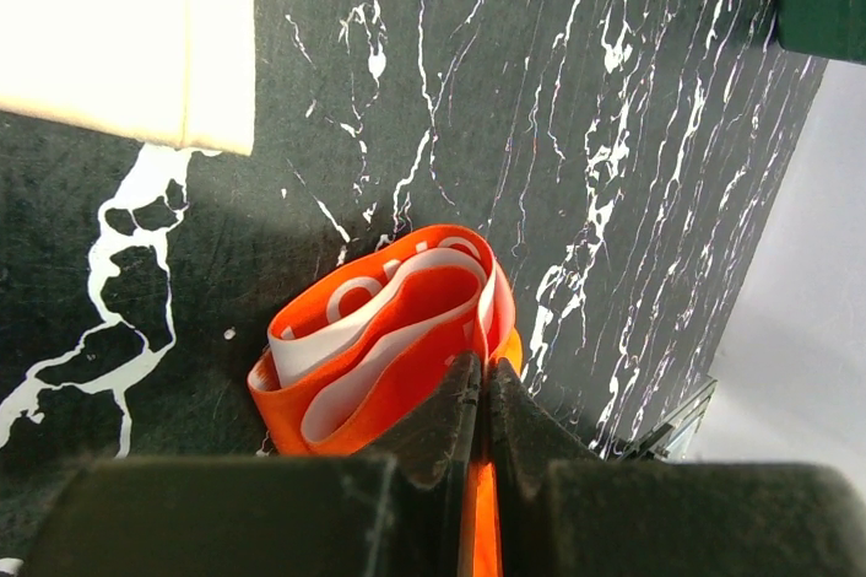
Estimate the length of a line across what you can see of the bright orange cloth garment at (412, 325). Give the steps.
Actual size ~ 7.5 cm
Edges: (257, 405), (505, 278)
Size in the image = sqrt((505 - 257)**2 + (405 - 278)**2) = 279 px
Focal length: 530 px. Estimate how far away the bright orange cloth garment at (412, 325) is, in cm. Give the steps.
Distance = focal length * actual size / size in the image = 530 * 7.5 / 279 = 14.2 cm
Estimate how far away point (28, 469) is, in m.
0.11
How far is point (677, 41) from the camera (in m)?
0.28
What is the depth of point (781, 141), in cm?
57.6
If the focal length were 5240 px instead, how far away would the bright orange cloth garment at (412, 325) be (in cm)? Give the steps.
Distance = focal length * actual size / size in the image = 5240 * 7.5 / 279 = 140.9 cm
